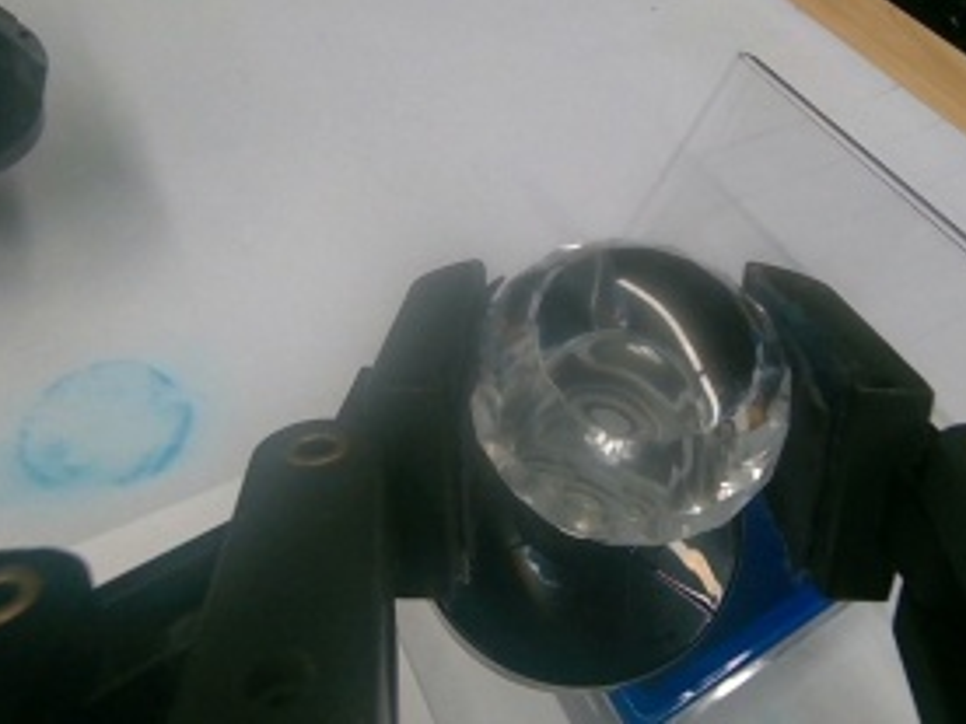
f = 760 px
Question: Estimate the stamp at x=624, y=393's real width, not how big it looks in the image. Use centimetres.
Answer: Just about 3.6 cm.

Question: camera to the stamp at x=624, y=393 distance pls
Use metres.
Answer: Close to 0.087 m.

